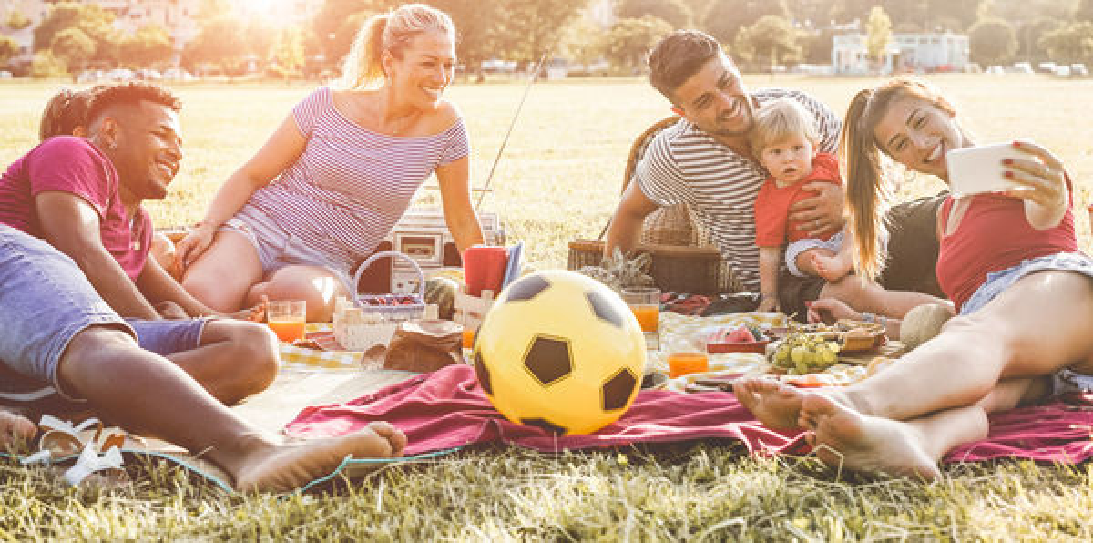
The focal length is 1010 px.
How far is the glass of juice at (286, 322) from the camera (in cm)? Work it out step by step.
Endpoints: (286, 300), (286, 343)
Actual size ≈ 19.2 cm
Size in pixels = 343 - 300 = 43 px
Depth = focal length · actual size / size in pixels = 1010 · 19.2 / 43 = 451.0 cm
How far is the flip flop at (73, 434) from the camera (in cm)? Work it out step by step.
Endpoints: (38, 423), (100, 427)
Actual size ≈ 18.0 cm
Size in pixels = √((100 - 38)² + (427 - 423)²) = 62 px
Depth = focal length · actual size / size in pixels = 1010 · 18.0 / 62 = 293.2 cm
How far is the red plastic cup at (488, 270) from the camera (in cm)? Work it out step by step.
Endpoints: (480, 245), (480, 296)
Actual size ≈ 22.1 cm
Size in pixels = 296 - 245 = 51 px
Depth = focal length · actual size / size in pixels = 1010 · 22.1 / 51 = 437.7 cm
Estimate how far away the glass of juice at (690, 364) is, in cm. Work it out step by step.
Endpoints: (668, 366), (708, 359)
Actual size ≈ 16.2 cm
Size in pixels = √((708 - 668)² + (366 - 359)²) = 41 px
Depth = focal length · actual size / size in pixels = 1010 · 16.2 / 41 = 399.1 cm
